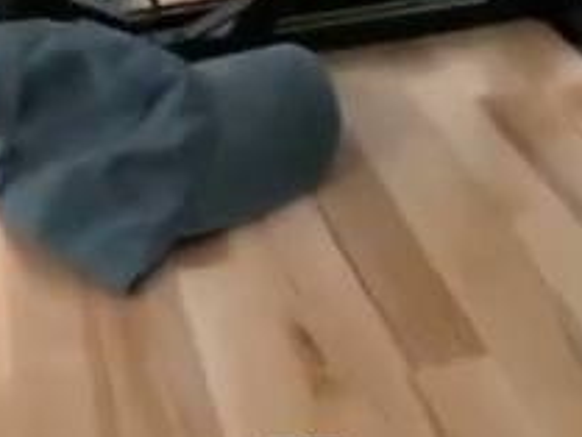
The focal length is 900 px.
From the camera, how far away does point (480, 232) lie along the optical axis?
510mm

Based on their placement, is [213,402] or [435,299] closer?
[213,402]

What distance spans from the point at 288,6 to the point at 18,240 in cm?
27.4

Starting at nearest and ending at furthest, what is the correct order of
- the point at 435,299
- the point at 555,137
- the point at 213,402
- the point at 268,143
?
1. the point at 213,402
2. the point at 435,299
3. the point at 268,143
4. the point at 555,137

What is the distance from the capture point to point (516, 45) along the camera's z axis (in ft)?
2.249

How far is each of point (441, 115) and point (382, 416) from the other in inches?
10.38

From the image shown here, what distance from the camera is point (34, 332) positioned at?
1.469 feet

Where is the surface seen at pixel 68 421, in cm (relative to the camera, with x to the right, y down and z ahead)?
(-10.2, 9.3, 40.0)

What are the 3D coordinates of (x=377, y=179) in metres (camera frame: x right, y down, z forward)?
(0.051, -0.022, 0.552)

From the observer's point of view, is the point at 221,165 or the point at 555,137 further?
the point at 555,137

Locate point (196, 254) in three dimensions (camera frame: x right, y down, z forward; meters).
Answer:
(-0.053, 0.021, 0.497)

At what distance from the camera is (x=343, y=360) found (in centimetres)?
43.1

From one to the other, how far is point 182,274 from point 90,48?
0.142 meters

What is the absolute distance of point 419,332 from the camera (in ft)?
1.465

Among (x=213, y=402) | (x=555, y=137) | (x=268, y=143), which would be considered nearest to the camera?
(x=213, y=402)

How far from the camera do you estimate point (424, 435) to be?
1.292 feet

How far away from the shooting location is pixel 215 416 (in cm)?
40.3

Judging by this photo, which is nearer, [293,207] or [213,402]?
[213,402]

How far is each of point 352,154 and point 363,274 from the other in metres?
0.115

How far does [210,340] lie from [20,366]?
0.094m

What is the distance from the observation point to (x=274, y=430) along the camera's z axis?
1.302 feet

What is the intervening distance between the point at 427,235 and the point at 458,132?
0.110 metres

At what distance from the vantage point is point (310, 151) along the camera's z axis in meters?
0.536
